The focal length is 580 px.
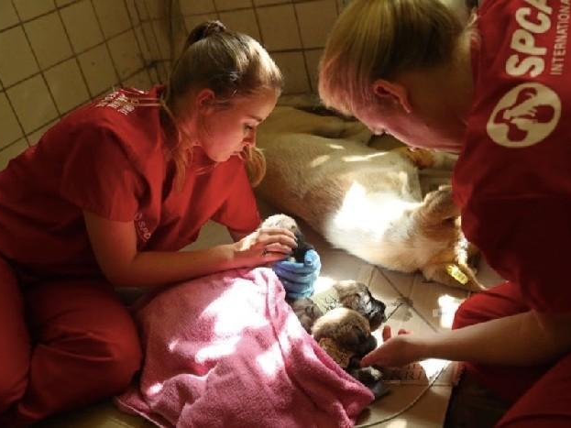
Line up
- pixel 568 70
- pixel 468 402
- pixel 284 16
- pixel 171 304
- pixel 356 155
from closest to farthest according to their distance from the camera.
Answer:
1. pixel 568 70
2. pixel 468 402
3. pixel 171 304
4. pixel 356 155
5. pixel 284 16

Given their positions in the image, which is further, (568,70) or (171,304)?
(171,304)

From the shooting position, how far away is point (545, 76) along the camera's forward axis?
0.61 meters

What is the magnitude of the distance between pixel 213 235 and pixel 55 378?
635 millimetres

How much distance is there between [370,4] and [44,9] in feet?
4.40

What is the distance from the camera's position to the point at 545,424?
664mm

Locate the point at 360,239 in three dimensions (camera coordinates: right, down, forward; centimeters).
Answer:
(17, 6, 128)

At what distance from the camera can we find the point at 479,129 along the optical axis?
0.63 m

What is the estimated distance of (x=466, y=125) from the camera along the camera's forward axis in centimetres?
72

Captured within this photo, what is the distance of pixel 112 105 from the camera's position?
1.04 meters

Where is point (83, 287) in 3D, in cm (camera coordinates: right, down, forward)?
(-40, 15, 115)

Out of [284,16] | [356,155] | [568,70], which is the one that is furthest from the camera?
[284,16]

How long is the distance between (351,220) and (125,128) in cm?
54

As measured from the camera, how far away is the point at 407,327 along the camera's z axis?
44.8 inches

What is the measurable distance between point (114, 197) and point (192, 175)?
0.22 meters

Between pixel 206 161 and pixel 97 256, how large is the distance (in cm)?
29

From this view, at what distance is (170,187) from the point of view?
115 cm

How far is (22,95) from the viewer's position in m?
1.69

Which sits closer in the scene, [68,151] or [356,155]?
[68,151]

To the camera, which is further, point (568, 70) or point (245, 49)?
point (245, 49)

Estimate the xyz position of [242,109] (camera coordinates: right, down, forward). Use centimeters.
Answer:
(-7, -18, 101)

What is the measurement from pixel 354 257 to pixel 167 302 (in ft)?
1.52

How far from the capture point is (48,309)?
111cm
